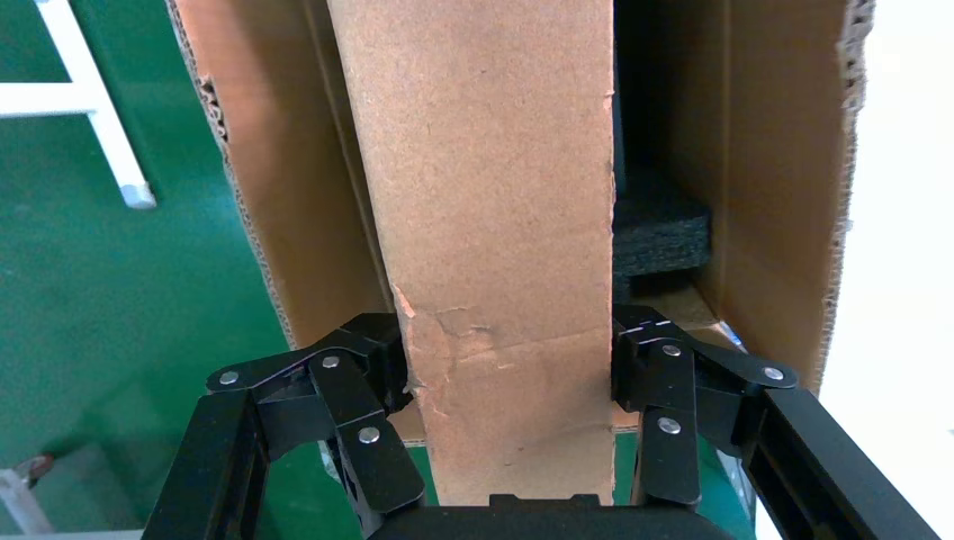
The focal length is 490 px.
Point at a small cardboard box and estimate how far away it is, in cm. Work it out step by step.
Pixel: (495, 203)
Opposite edges: (382, 252), (609, 251)
Size in pixels = sqrt((609 - 382)^2 + (252 - 251)^2) = 227 px
Actual size: about 5.4 cm
Depth = focal length * actual size / size in pixels = 490 * 5.4 / 227 = 11.7 cm
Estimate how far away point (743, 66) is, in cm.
30.3
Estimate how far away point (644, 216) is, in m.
0.408
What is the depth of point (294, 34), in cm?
33.1
